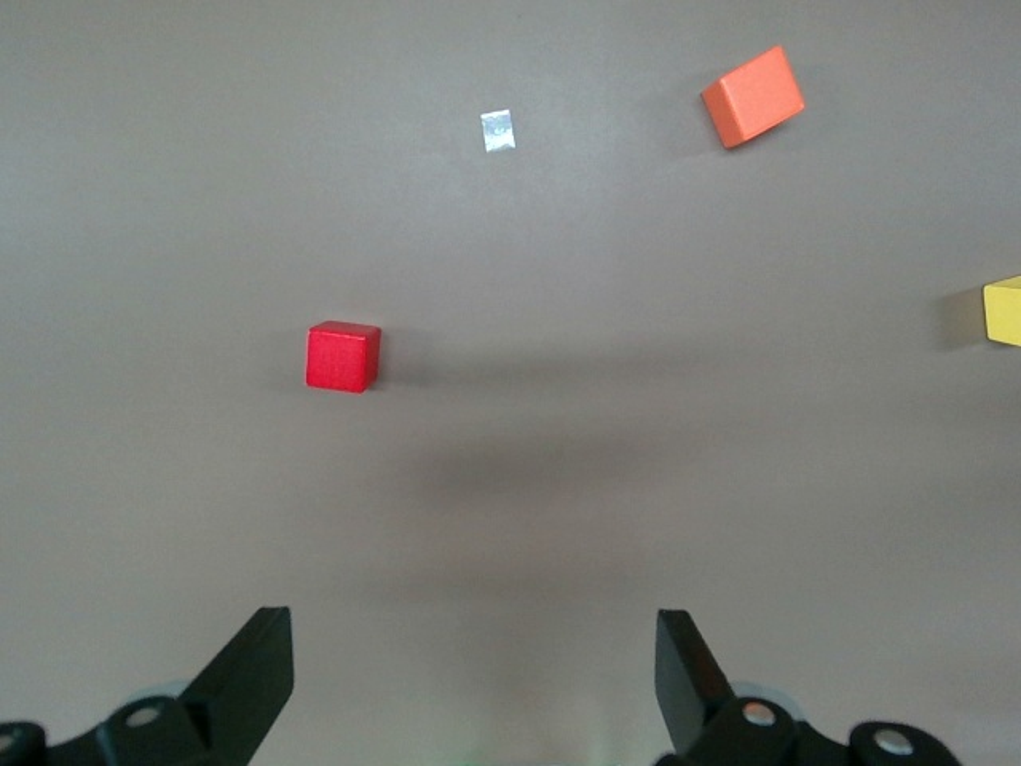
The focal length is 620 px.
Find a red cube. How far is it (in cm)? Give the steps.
Location: (345, 355)
Edge pixels: (306, 353), (378, 360)
Size in the image = √((378 - 306)² + (360 - 353)²) = 72 px
Physical size ≈ 5.9 cm
Depth = focal length × physical size / size in the image = 620 × 5.9 / 72 = 50.8 cm
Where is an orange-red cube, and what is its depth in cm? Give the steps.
Location: (753, 96)
Edge pixels: (737, 68), (770, 130)
Size in the image = √((770 - 737)² + (130 - 68)²) = 70 px
Physical size ≈ 5.1 cm
Depth = focal length × physical size / size in the image = 620 × 5.1 / 70 = 45.2 cm
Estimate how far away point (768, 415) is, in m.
0.56
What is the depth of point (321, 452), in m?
0.58
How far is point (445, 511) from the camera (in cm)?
58.9
